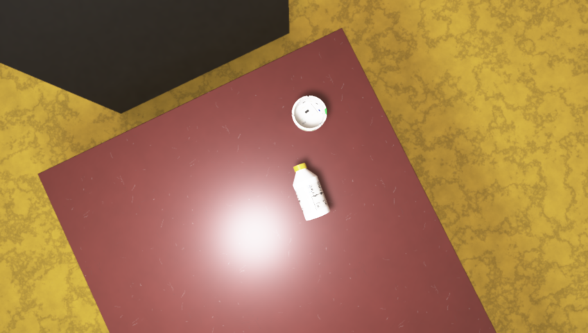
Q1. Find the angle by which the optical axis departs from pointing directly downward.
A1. roughly 3°

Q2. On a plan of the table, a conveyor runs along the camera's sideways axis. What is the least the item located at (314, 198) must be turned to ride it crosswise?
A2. roughly 22°

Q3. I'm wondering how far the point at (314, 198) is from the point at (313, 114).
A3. roughly 0.214 meters

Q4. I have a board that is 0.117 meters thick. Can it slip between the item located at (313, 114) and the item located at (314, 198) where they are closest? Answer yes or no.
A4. no

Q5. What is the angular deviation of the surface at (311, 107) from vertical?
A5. roughly 90°

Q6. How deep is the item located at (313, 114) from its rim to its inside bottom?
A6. roughly 0.035 meters

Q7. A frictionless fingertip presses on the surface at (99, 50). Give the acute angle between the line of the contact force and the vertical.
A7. roughly 90°

